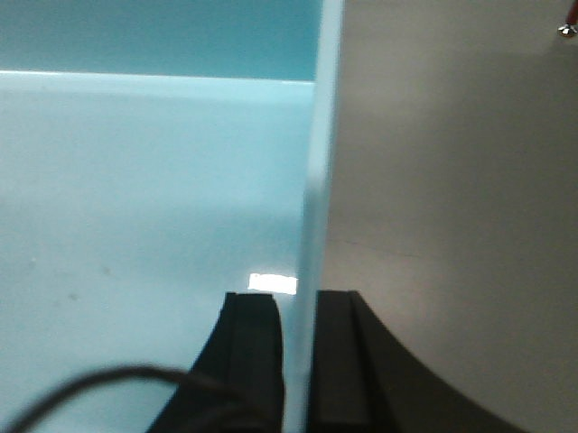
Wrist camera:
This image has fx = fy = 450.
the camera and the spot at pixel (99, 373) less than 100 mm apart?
No

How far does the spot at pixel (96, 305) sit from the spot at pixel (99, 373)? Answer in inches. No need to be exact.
1 in

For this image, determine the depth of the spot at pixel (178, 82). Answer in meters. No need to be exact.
0.21 m

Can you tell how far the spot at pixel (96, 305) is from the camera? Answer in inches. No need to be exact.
8 in

